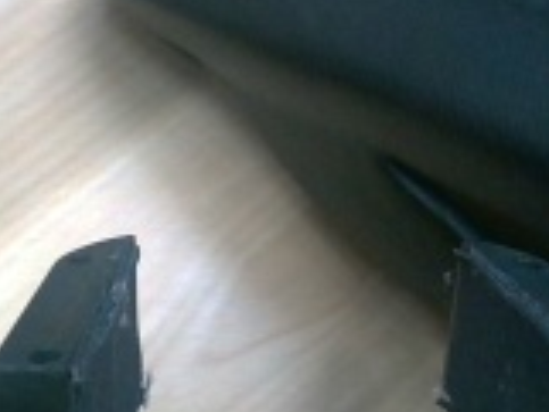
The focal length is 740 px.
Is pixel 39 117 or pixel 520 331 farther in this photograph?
pixel 39 117

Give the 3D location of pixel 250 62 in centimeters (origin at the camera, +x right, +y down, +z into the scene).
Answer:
(-0.5, -3.0, 15.8)

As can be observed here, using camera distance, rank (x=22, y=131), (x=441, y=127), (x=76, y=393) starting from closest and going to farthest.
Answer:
(x=76, y=393) → (x=441, y=127) → (x=22, y=131)

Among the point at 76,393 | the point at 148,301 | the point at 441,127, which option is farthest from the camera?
the point at 148,301

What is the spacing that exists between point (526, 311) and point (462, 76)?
0.128 ft

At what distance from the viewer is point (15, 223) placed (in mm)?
171

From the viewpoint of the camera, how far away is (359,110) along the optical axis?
137mm

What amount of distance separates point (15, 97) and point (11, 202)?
0.04 metres

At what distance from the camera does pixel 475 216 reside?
4.77 inches

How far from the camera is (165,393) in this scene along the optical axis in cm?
14.6

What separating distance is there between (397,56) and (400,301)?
5.8 cm

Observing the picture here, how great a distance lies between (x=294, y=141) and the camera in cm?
17.1

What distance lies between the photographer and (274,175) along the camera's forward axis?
0.18 meters

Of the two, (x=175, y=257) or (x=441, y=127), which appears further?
(x=175, y=257)

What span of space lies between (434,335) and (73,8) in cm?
14.0

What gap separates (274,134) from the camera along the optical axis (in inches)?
7.09

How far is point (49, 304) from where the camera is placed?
0.275 ft

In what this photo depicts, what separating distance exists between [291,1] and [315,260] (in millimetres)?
55

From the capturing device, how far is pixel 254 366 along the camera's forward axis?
150 mm

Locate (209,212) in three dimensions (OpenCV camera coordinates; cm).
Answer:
(-1.5, 0.2, 17.3)

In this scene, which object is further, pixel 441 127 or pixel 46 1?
pixel 46 1

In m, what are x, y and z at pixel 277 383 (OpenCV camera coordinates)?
(0.001, 0.036, 0.147)

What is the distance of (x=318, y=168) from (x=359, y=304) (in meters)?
0.03
